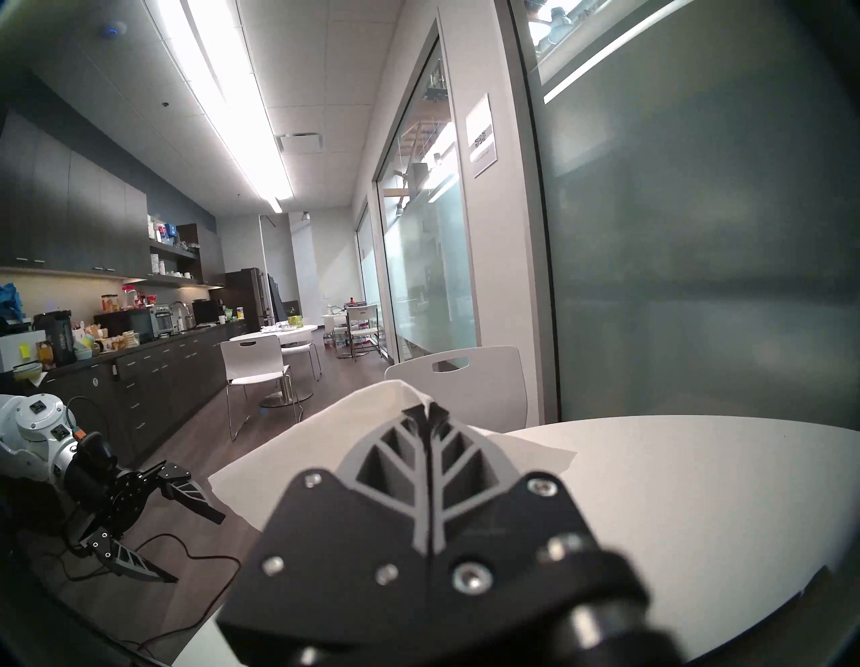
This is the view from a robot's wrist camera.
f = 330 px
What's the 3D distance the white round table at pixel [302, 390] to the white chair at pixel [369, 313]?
173.6 cm
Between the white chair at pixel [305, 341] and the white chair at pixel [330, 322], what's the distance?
151.0 cm
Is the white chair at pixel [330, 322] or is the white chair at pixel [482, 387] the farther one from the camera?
the white chair at pixel [330, 322]
